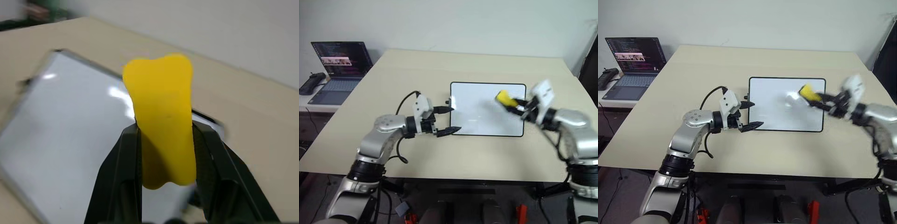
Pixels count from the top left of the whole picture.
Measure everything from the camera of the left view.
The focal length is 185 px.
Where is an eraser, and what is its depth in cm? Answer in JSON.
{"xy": [163, 117], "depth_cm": 9.1}
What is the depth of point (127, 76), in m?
0.10
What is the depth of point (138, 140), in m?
0.08
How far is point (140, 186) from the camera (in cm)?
6.9
